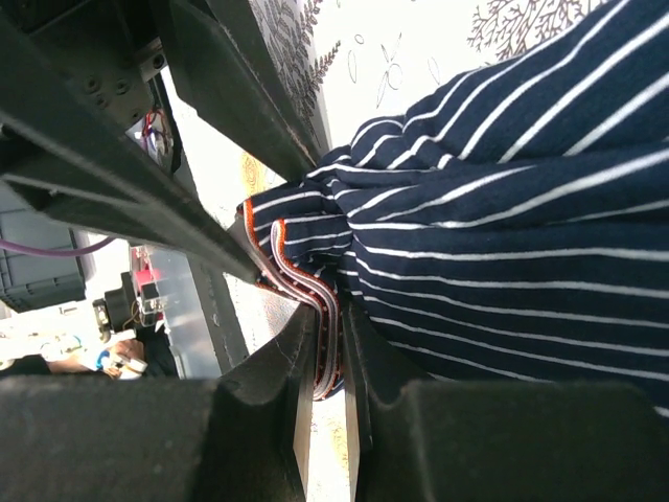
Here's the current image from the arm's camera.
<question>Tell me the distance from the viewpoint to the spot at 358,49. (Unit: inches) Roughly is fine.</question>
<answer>about 5 inches</answer>
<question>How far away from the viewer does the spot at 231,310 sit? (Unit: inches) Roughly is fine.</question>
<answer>about 13 inches</answer>
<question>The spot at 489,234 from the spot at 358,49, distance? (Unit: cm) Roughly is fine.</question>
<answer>about 8 centimetres</answer>
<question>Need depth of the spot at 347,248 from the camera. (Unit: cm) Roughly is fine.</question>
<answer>about 13 centimetres</answer>
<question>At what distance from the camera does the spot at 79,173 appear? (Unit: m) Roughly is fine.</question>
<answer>about 0.12 metres</answer>
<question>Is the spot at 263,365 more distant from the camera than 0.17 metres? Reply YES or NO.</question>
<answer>NO</answer>
